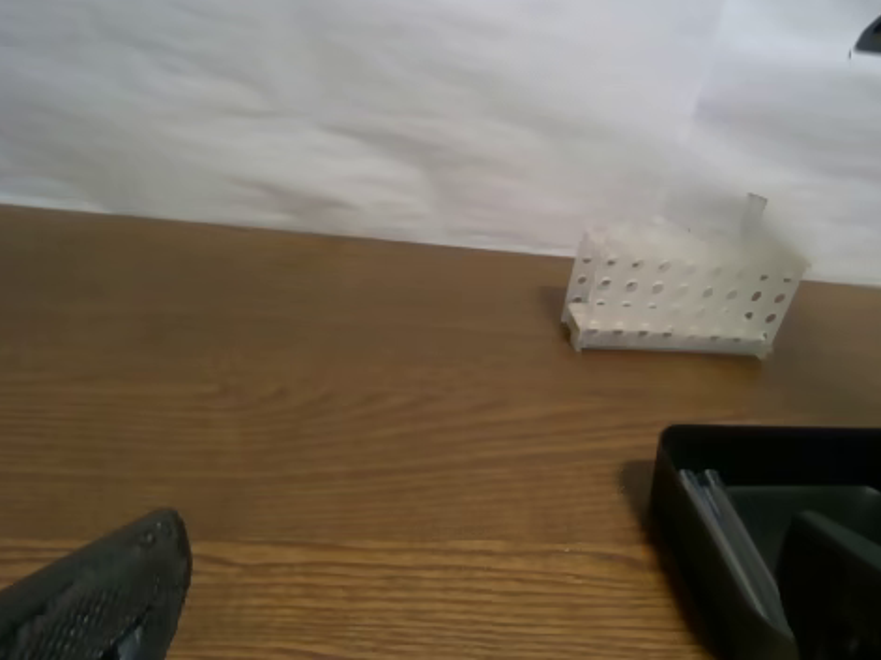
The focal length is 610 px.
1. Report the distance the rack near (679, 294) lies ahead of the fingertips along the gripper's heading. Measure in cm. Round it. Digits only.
39
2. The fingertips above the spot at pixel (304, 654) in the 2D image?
yes
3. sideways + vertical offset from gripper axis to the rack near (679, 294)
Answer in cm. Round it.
right 14 / down 12
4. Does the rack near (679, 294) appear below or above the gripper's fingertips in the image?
above
